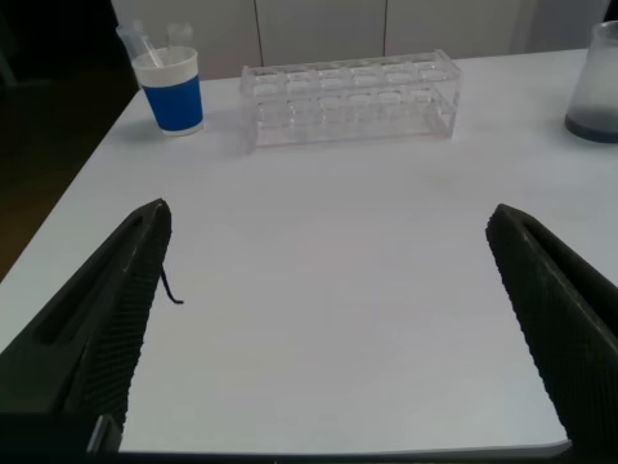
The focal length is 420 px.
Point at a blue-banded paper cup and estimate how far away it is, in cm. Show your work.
Pixel: (170, 83)
Edges: (163, 49), (172, 134)
Span in pixels = √((172 − 163)² + (134 − 49)²) = 85 px
Actual span ≈ 10.8 cm
Depth = focal length × actual span ÷ span in pixels = 420 × 10.8 ÷ 85 = 53.4 cm
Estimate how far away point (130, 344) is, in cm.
8.8
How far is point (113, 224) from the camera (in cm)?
40.7
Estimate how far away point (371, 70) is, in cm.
49.2
